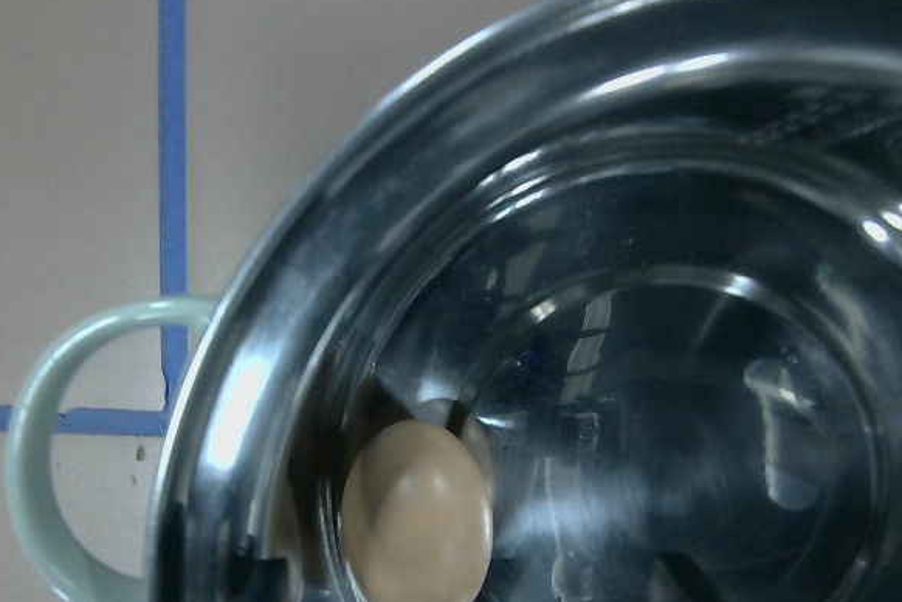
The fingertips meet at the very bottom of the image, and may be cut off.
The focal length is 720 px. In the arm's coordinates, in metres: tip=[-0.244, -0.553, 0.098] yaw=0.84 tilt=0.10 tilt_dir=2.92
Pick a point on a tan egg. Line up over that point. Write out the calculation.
Tan egg: pixel (414, 505)
Going straight down, the gripper lands at: (463, 541)
Gap right in the picture ~ -0.013 m
Gap up in the picture ~ 0.011 m
Picture right, in the arm's axes = (cos(yaw), sin(yaw)) = (cos(0.84), sin(0.84)) = (0.667, 0.745)
Picture up, in the arm's axes = (-sin(yaw), cos(yaw)) = (-0.745, 0.667)
Move = gap right * picture right + gap up * picture up = -0.013 * (0.667, 0.745) + 0.011 * (-0.745, 0.667) = (-0.017, -0.002) m
Goal = tip + move = (-0.244, -0.553) + (-0.017, -0.002) = (-0.261, -0.555) m
Distance to move = sqrt((-0.017)**2 + (-0.002)**2) = 0.017 m
Lined up to begin with (within 0.02 m)? 0.017 < 0.02, so yes
